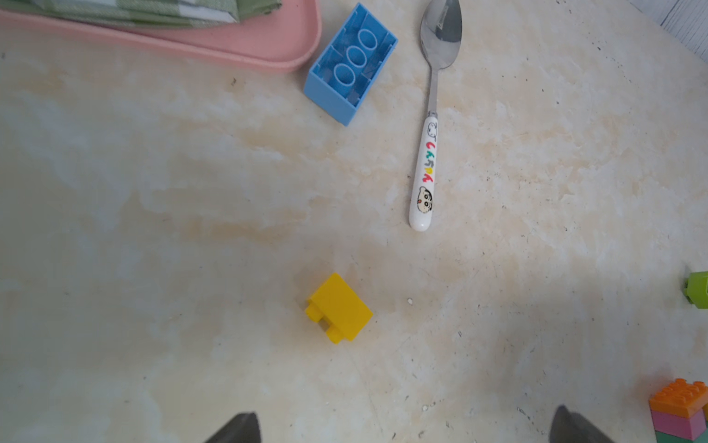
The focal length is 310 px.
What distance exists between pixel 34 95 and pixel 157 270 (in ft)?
0.276

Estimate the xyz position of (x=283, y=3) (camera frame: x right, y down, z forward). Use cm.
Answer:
(-4.1, -12.5, 21.1)

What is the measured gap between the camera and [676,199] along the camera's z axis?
0.376 m

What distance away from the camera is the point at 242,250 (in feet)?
0.570

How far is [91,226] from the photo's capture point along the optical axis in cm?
15.6

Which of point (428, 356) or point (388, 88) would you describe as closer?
point (428, 356)

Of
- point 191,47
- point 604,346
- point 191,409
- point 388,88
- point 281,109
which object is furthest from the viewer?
point 604,346

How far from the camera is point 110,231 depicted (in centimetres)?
15.7

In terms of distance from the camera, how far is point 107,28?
0.174m

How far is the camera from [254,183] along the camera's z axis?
0.184 metres

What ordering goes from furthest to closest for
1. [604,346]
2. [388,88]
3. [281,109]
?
1. [604,346]
2. [388,88]
3. [281,109]

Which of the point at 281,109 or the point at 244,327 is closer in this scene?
the point at 244,327

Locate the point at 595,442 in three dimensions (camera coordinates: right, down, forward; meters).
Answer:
(0.058, 0.050, 0.064)

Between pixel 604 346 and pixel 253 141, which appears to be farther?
pixel 604 346

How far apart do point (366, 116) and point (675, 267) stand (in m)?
0.438

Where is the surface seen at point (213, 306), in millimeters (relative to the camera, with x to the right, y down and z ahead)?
(-68, 40, 163)

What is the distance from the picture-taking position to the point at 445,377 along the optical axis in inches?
7.76

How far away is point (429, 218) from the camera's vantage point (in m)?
0.209

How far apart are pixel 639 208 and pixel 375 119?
35.3 cm

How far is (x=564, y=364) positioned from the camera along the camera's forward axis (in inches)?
9.34

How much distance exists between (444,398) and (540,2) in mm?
396

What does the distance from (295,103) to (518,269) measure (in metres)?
0.205

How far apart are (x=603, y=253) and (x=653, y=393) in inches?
5.86
